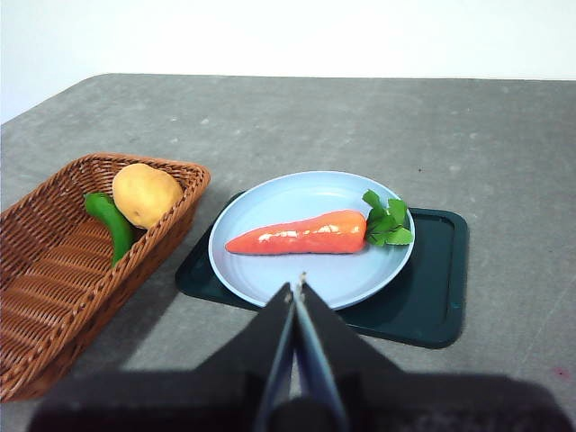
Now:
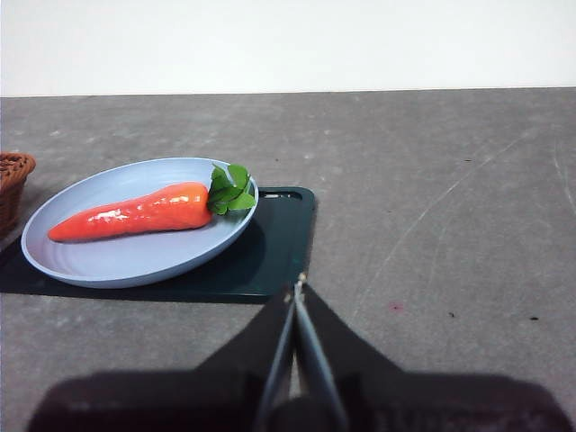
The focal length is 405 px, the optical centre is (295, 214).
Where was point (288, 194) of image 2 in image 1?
[439, 219]
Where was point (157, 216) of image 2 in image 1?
[319, 242]
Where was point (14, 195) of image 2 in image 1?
[194, 205]
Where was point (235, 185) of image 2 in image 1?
[389, 215]
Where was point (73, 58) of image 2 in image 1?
[215, 40]
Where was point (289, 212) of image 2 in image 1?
[440, 242]
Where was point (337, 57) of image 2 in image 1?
[488, 42]
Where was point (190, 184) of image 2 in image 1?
[349, 212]
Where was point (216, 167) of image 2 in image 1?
[370, 190]
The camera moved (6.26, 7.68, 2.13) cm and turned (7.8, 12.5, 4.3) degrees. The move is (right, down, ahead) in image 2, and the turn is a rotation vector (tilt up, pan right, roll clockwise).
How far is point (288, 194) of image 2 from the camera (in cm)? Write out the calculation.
Match in image 1: (439, 219)
Lens distortion: small
With the camera's turn undone = (439, 219) rotated by (-7.8, -12.5, -4.3) degrees = (348, 266)
Disparity in y = 266 - 194 = 72 px
Pixels from centre = 266 - 214 = 52 px
Depth = (focal length × move down - pixels from centre × move ahead) / disparity = (405 × 7.68 - 52 × 2.13) / 72 = (3110.4 - 110.76) / 72 = 2999.64 / 72 = 41.7 cm
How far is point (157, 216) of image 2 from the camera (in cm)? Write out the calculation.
Match in image 1: (319, 242)
Lens distortion: small
With the camera's turn undone = (319, 242) rotated by (-7.8, -12.5, -4.3) degrees = (234, 300)
Disparity in y = 300 - 216 = 84 px
Pixels from centre = 300 - 214 = 86 px
Depth = (focal length × move down - pixels from centre × move ahead) / disparity = (405 × 7.68 - 86 × 2.13) / 84 = (3110.4 - 183.18) / 84 = 2927.22 / 84 = 34.8 cm
